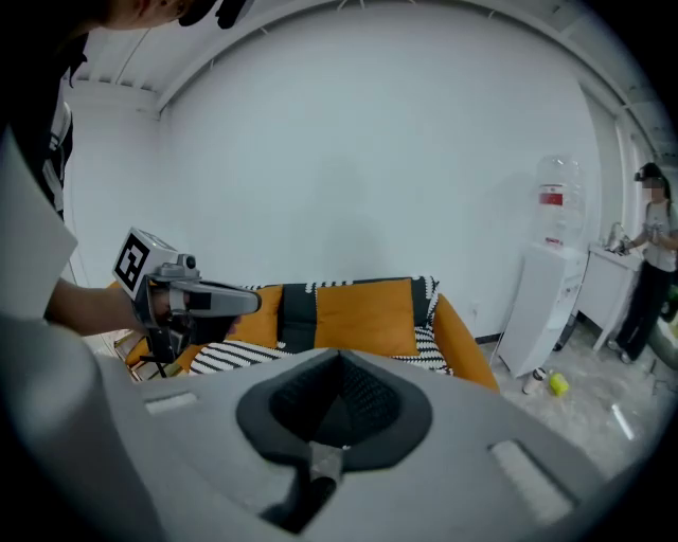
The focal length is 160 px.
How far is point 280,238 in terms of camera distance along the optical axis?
1.029 metres

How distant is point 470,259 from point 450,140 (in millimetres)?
734

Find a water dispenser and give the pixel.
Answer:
(546,302)

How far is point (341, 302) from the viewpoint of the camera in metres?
0.884

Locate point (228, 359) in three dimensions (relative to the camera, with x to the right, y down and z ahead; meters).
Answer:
(-0.697, 0.559, 0.794)

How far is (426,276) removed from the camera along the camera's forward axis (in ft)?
3.049

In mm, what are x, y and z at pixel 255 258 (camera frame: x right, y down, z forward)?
(-634, -81, 1110)

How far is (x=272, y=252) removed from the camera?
106.9cm

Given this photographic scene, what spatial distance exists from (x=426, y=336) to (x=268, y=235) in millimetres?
1193

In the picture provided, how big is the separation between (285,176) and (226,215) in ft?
1.918

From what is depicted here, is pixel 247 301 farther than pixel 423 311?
No

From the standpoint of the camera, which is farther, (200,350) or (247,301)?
(200,350)

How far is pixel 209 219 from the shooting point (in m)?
1.084

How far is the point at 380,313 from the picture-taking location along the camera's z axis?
0.808 m

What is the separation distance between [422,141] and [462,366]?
1.122m

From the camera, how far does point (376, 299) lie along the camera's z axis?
85.0cm

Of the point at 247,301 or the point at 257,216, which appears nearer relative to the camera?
the point at 247,301

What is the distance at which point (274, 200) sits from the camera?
0.949 meters
